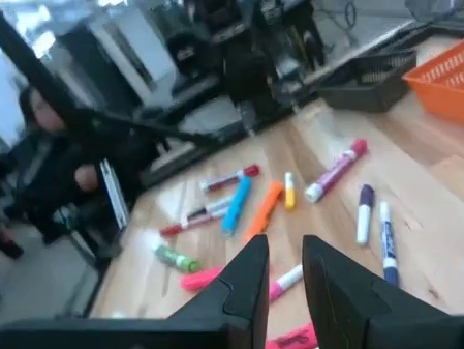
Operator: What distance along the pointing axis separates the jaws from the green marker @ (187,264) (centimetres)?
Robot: 28.1cm
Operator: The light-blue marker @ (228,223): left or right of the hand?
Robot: Left
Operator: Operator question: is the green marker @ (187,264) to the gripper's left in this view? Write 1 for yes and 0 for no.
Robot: 1
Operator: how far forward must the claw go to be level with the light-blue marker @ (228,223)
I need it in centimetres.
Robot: 33.0cm
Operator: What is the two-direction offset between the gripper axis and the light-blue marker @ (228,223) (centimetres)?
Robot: Left by 4.4cm; down by 15.6cm
